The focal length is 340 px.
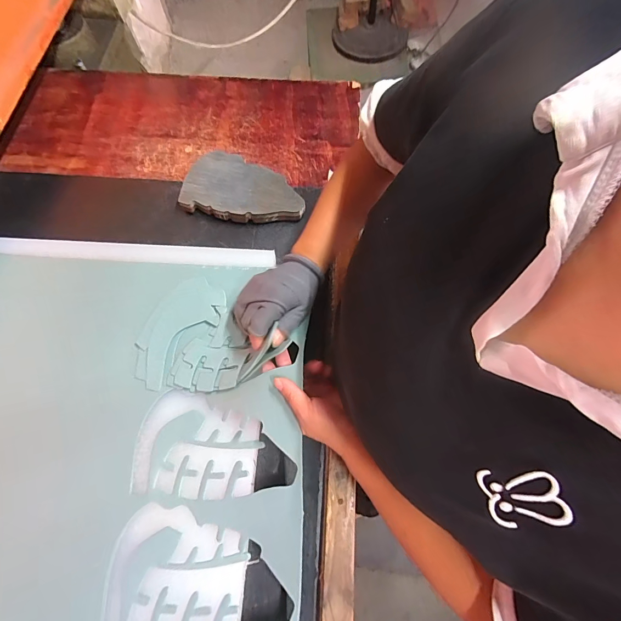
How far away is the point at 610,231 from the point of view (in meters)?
0.16

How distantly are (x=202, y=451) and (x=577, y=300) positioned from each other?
1.261ft

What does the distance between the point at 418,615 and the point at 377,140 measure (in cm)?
143.6

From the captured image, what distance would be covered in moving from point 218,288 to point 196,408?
16.1cm

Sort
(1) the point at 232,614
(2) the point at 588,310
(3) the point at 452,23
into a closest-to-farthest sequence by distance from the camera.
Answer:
(2) the point at 588,310, (1) the point at 232,614, (3) the point at 452,23

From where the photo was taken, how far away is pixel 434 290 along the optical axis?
231 mm

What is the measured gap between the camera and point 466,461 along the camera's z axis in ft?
0.64

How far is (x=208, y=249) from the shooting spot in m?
0.50

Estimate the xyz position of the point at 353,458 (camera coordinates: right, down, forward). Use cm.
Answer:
(4.4, 15.3, 34.9)

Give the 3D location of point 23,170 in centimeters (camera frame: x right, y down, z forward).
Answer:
(-50.1, -24.4, 58.9)

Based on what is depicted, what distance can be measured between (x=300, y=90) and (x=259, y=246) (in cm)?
35.1

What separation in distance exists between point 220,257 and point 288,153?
0.807 ft

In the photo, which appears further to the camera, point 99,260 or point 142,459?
point 99,260

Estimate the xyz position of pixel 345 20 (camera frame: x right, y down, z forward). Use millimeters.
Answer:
(183, -1525, 1775)

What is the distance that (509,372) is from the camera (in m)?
0.18

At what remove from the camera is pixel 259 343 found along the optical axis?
393 millimetres

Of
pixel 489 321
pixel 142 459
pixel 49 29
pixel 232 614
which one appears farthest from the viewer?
pixel 49 29

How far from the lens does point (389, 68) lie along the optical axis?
5.819ft

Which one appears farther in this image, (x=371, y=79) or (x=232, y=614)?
(x=371, y=79)

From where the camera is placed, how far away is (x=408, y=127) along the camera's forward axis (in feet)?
0.95

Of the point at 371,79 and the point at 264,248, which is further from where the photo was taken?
the point at 371,79

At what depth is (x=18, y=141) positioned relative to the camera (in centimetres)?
61.2

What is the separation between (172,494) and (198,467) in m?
0.04
